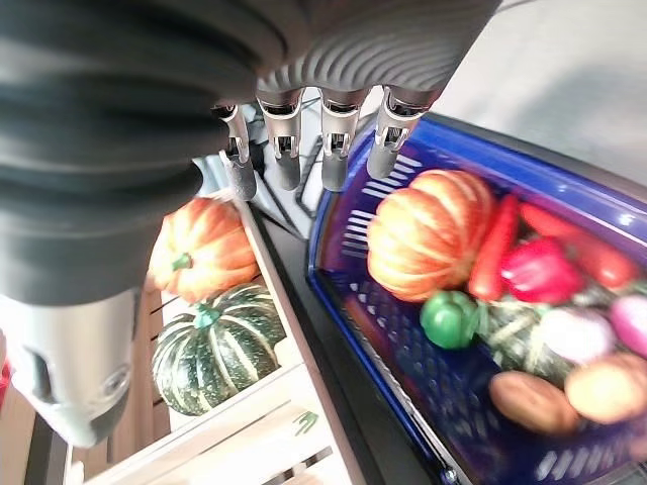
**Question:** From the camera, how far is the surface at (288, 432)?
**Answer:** 54.3 cm

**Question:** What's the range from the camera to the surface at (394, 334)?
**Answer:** 51.9 cm

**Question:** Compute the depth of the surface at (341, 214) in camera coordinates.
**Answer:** 56.1 cm

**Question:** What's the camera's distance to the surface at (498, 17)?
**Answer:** 79.6 cm

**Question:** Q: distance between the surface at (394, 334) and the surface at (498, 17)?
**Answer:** 84.8 cm

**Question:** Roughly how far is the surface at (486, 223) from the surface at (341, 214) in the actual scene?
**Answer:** 23.4 cm

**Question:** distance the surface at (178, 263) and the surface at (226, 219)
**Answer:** 12.3 cm

